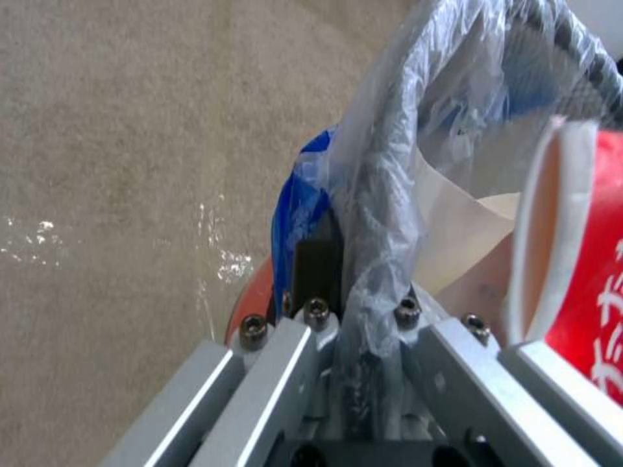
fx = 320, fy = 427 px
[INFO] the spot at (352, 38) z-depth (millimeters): 939
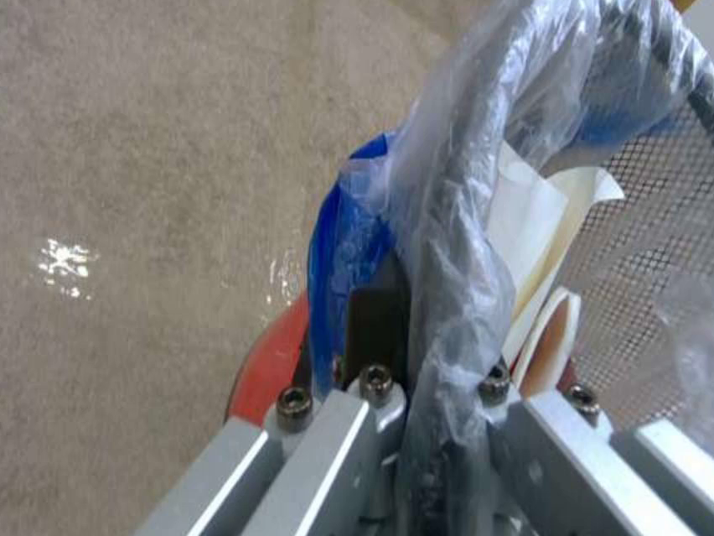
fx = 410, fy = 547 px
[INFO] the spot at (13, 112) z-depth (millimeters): 421
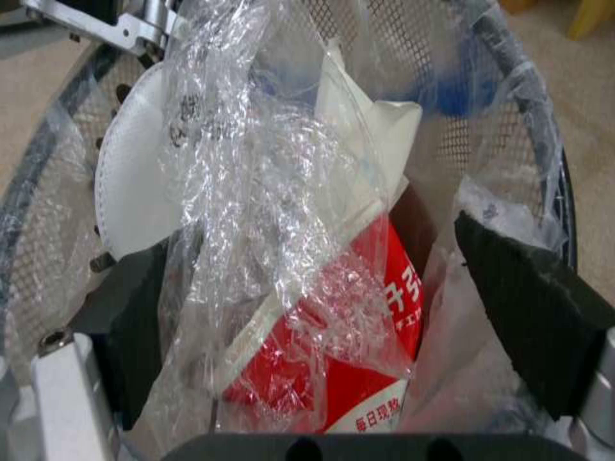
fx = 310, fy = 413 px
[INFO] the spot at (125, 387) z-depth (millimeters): 76
